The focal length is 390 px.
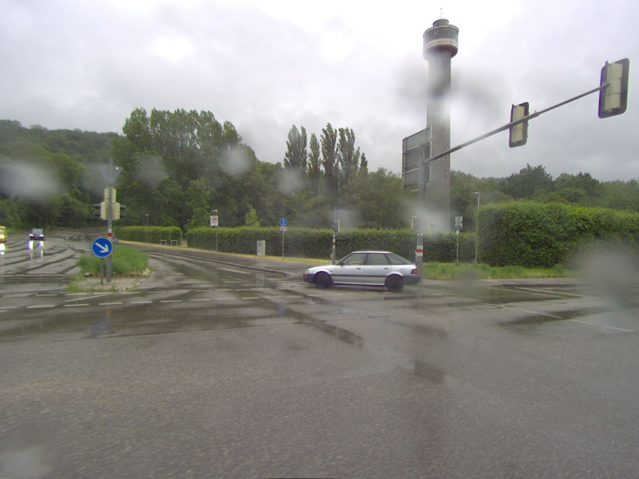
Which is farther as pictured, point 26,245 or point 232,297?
point 26,245

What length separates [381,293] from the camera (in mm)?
13657

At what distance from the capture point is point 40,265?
11158 millimetres

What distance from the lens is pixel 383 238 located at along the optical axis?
108 ft

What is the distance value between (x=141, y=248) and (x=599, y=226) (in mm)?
26789

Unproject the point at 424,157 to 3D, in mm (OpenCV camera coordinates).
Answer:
(4593, -3456, 17509)

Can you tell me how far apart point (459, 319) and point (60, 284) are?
37.5ft

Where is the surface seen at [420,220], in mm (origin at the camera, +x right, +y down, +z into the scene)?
(4532, -800, 18026)

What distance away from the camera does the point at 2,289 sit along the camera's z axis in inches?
414

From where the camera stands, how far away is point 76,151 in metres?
11.6

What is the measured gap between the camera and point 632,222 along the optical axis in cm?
2696

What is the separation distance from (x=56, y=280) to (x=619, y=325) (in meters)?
14.1

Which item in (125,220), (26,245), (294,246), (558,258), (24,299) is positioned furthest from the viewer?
(294,246)

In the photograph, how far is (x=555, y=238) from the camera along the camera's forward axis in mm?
24562

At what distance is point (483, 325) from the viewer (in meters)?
7.65

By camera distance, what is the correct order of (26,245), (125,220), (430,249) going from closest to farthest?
(26,245), (125,220), (430,249)

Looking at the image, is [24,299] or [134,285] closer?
[24,299]

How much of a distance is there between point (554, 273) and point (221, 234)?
32.7 meters

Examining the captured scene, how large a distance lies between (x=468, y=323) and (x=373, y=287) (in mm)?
6121

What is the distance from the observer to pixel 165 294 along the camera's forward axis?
1271cm

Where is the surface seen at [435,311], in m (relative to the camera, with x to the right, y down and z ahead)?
(2.57, 1.54, 8.86)

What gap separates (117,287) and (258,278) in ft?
72.9
